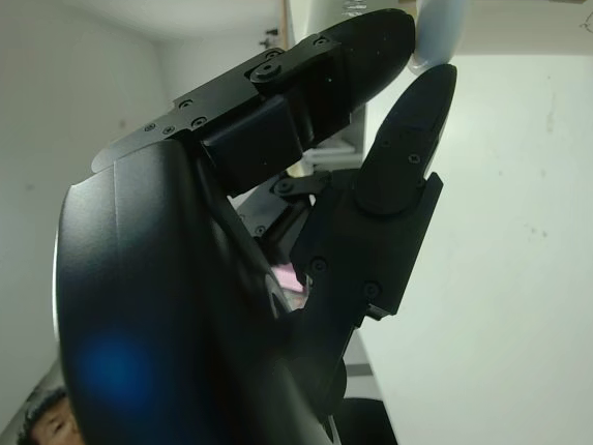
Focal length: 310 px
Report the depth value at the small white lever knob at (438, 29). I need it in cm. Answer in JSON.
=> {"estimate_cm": 9.9}
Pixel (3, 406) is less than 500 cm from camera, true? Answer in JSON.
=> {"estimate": true}
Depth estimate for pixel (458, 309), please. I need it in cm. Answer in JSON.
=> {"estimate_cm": 32.8}
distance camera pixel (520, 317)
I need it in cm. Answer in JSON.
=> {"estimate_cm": 24.7}
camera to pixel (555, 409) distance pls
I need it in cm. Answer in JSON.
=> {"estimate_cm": 21.9}
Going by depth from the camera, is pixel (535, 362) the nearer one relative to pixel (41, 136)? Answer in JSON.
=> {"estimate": true}
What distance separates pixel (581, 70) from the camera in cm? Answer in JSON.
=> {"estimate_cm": 18.3}
